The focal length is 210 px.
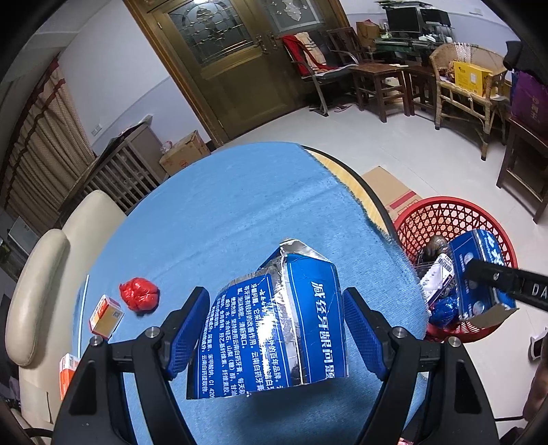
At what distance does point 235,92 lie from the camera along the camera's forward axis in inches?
80.24

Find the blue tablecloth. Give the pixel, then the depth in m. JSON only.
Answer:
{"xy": [223, 219], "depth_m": 0.370}

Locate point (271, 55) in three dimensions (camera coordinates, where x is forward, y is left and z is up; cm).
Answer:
(177.0, 2.1, 206.0)

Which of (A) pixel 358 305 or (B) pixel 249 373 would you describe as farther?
(A) pixel 358 305

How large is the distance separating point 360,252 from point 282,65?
2.595 meters

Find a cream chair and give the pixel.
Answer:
[51,274]

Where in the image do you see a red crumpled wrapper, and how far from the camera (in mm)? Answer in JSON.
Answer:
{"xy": [139, 293], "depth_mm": 280}

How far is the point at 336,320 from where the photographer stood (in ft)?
0.310

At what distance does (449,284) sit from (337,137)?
1.619 metres

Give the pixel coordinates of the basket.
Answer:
(455,212)

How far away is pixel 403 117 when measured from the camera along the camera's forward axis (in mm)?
1426

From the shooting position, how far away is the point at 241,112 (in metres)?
2.240

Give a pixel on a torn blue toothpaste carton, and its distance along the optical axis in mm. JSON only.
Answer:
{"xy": [274, 328], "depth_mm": 85}

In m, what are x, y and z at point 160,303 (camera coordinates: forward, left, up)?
(0.304, 0.190, -0.117)

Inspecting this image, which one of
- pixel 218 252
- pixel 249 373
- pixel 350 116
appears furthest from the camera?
pixel 350 116

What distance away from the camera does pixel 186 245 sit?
36.6 cm

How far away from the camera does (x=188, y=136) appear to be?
2.093 meters

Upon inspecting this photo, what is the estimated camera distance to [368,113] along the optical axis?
1667 millimetres

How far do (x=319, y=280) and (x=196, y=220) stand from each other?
0.351 meters

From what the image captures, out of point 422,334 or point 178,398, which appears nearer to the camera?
point 422,334

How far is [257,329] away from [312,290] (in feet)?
0.108

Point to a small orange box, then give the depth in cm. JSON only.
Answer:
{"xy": [106, 316], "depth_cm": 28.1}

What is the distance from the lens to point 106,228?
0.696 meters
